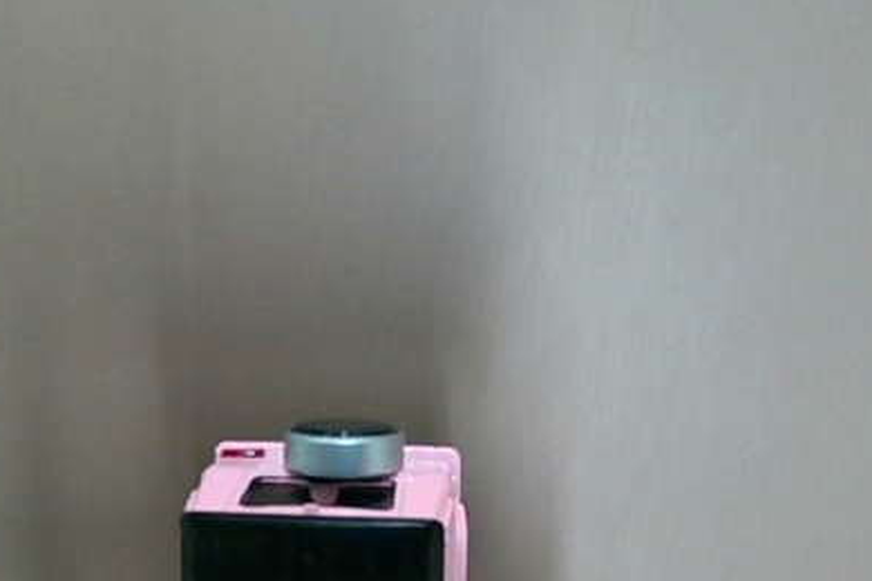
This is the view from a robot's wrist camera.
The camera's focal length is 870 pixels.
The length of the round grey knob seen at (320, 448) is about 1.9 centimetres.
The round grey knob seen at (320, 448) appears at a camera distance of 14.0 centimetres.
